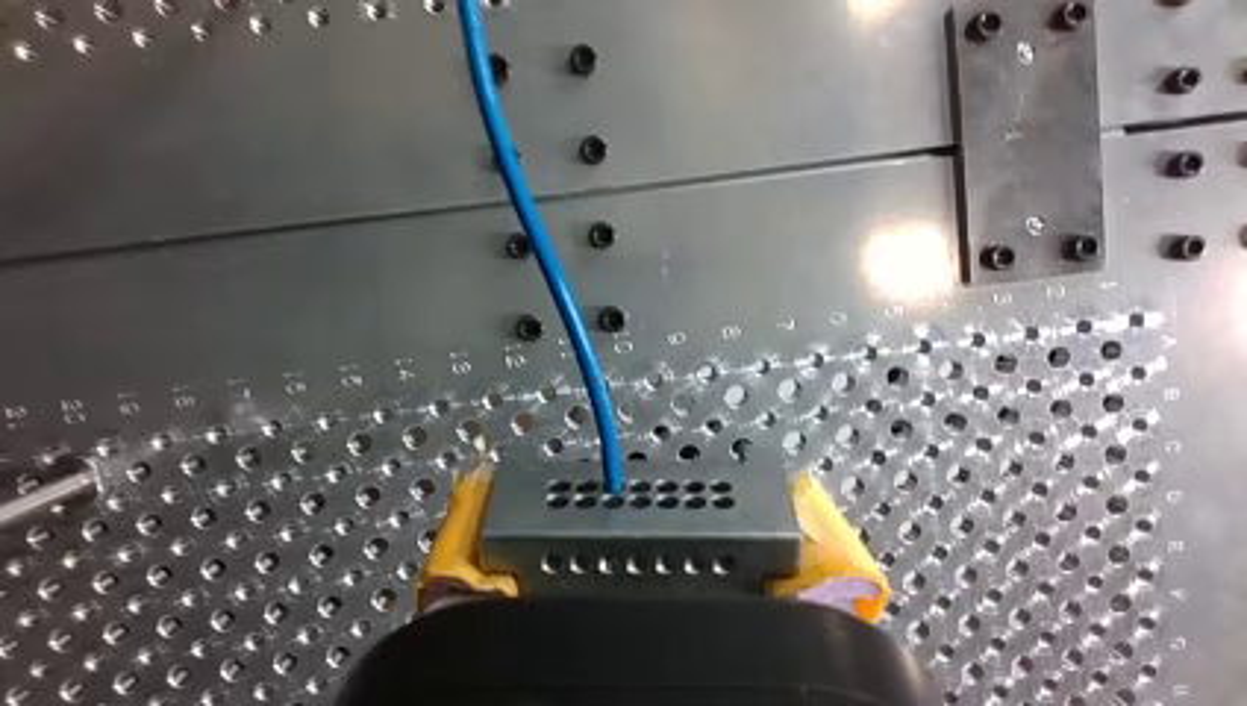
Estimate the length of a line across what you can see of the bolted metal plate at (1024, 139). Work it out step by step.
True size ≈ 5.0 cm
Opposite edges: (958, 143), (1099, 135)
Size in pixels = √((1099 − 958)² + (143 − 135)²) = 141 px
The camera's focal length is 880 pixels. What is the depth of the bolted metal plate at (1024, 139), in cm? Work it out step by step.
Depth = focal length × true size ÷ size in pixels = 880 × 5.0 ÷ 141 = 31.2 cm
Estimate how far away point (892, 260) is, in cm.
32.4
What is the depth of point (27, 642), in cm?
33.1
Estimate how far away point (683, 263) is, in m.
0.321
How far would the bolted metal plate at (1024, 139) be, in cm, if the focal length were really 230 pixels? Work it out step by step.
Depth = focal length × true size ÷ size in pixels = 230 × 5.0 ÷ 141 = 8.2 cm
